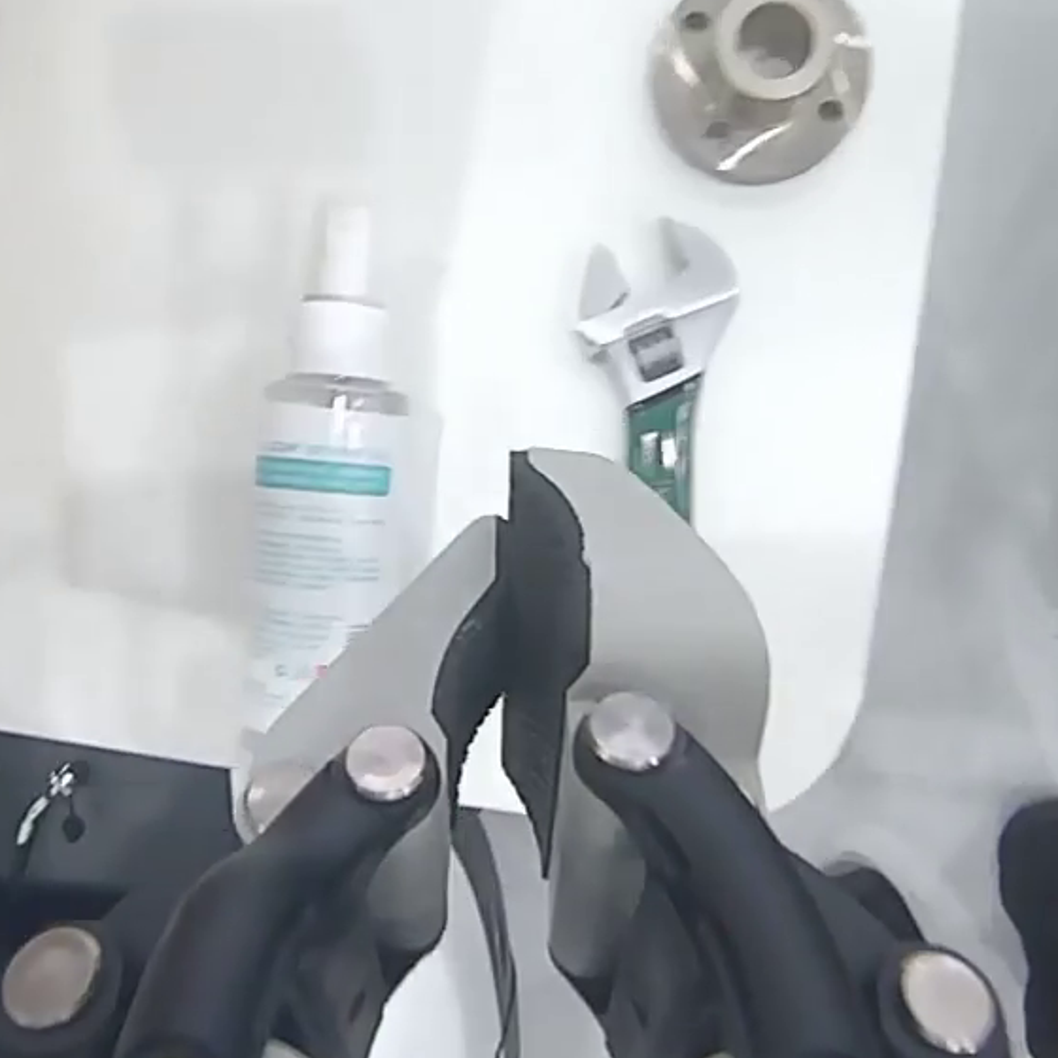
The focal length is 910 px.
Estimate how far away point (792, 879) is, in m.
0.07
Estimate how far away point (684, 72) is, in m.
0.24
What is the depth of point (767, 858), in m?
0.08
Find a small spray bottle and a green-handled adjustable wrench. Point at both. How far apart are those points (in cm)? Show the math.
Small spray bottle: pixel (331, 422), depth ~ 21.9 cm
Green-handled adjustable wrench: pixel (658, 339), depth ~ 23.9 cm
Difference in the image plane ~ 8.5 cm
Depth difference = 23.9 - 21.9 = 2.0 cm
Straight-line distance = sqrt(difference in the image plane**2 + depth difference**2) = sqrt(8.5**2 + 2.0**2) = 8.7 cm
